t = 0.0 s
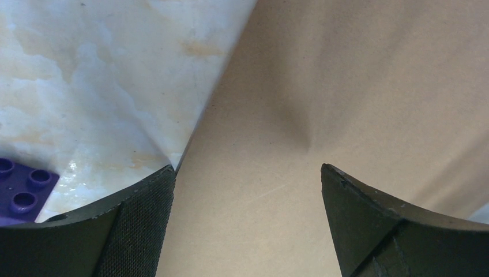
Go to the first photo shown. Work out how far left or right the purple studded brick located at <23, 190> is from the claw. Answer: Left 11.1 centimetres.
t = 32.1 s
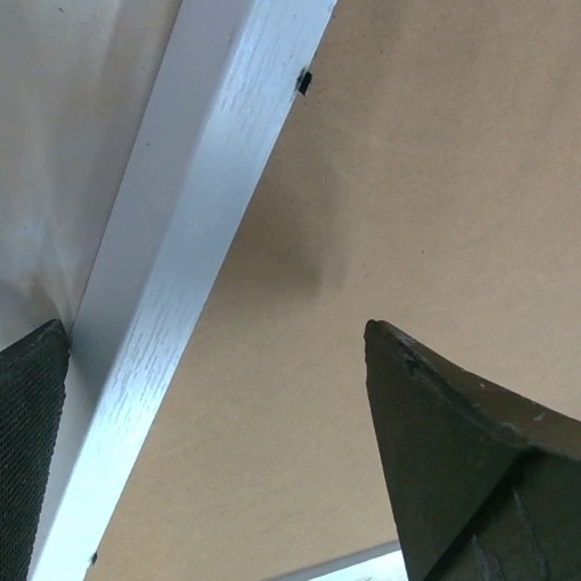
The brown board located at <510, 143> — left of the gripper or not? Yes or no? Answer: No.
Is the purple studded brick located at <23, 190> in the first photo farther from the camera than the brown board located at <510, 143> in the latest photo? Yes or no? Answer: No.
